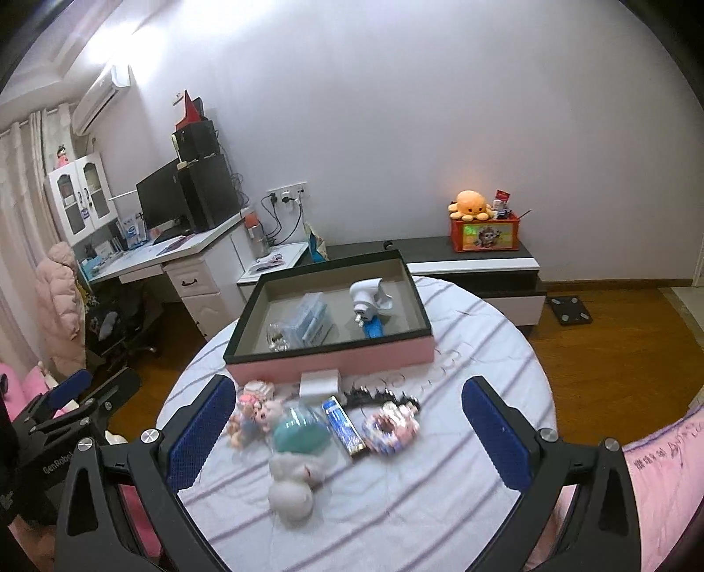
Write the position of the white adapter relative to the camera as x, y, z, in millimetres, using the axes x right, y down, z forward. Answer: [-35, 102, 326]
Camera-frame coordinates of the white plush (x right, y down, z forward), in millimetres? Answer: [-48, 167, 197]
Can you work out the 3D position of the blue pack relative to the camera? Please use x right, y down, z forward and give the numbers in millimetres. Answer: [-4, 135, 278]
